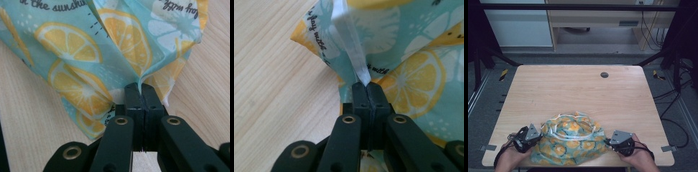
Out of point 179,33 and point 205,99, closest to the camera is point 179,33.
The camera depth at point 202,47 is 17.8 cm.
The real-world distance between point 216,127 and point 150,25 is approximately 11.0 cm.
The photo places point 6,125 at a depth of 11.8 cm.
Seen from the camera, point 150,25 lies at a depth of 11.3 cm.
